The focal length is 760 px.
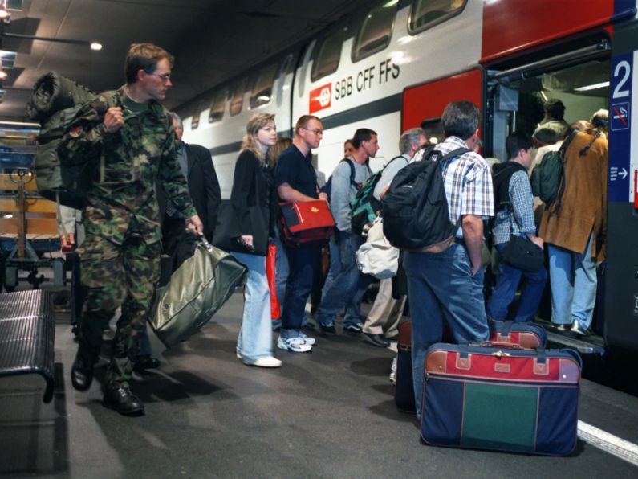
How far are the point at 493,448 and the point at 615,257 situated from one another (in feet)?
5.40

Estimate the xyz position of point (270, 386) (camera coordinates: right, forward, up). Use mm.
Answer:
(-304, 4835, -930)

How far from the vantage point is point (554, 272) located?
5.72 metres

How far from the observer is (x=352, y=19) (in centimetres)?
907

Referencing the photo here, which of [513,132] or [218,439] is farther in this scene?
[513,132]

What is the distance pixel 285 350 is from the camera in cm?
599

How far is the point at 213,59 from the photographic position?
1871 centimetres

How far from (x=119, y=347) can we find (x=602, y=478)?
8.39ft

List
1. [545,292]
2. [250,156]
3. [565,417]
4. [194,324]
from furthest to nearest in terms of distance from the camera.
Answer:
[545,292]
[250,156]
[194,324]
[565,417]

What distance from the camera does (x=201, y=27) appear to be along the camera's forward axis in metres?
15.6

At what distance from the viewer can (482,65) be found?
19.4 ft

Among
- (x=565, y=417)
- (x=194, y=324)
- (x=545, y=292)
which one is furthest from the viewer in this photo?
(x=545, y=292)

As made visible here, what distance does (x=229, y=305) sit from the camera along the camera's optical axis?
856 cm

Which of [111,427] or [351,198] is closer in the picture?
[111,427]

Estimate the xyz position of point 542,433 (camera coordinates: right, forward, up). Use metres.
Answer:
(1.04, 3.53, -0.90)

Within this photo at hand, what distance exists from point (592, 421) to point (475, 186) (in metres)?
1.50

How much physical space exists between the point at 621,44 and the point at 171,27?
12.6 metres

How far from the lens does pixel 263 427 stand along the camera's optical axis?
3.98 m

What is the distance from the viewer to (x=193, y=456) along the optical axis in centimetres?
354

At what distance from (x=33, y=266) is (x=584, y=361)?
19.3 ft

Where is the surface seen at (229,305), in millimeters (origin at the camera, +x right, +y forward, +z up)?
(-993, 8552, -730)

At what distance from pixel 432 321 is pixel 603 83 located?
182 inches

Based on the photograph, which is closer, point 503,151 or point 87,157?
point 87,157
